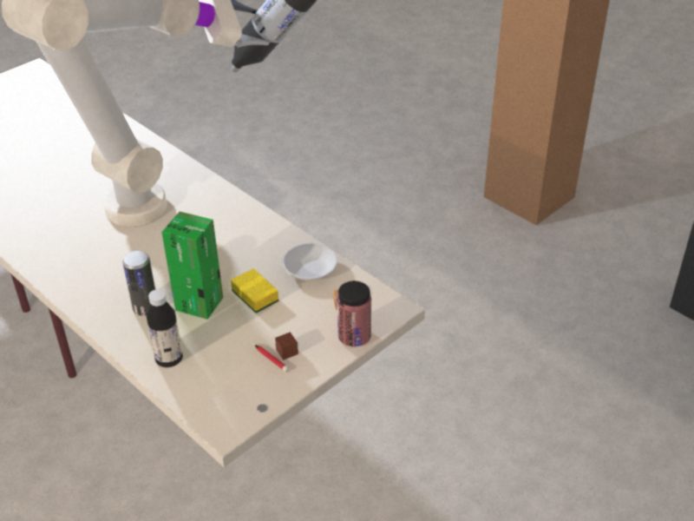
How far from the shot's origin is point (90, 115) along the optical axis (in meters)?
1.965

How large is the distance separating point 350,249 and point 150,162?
1.528 metres

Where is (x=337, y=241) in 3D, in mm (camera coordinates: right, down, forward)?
(-34, -69, 3600)

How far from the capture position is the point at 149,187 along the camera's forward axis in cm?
214.1

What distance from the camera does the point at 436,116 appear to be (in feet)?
13.932

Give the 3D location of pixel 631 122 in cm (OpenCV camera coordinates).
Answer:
(123.4, -60.1, 419.7)

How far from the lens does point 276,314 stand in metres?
1.950

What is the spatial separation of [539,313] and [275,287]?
1.560 meters

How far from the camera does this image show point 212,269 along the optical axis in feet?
6.247

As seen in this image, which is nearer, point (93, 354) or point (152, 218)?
point (152, 218)

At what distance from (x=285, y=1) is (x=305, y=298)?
0.720 m

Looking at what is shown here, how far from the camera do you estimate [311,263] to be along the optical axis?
2063 millimetres

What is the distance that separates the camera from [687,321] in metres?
3.258

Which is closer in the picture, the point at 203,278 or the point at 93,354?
the point at 203,278

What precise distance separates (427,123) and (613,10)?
1473mm

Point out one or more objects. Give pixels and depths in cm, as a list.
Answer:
- sponge [254, 290]: 195.9 cm
- can [139, 280]: 188.5 cm

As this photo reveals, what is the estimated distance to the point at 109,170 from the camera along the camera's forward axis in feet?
6.887

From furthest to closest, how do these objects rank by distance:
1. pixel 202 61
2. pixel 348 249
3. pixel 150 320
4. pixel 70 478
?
pixel 202 61
pixel 348 249
pixel 70 478
pixel 150 320
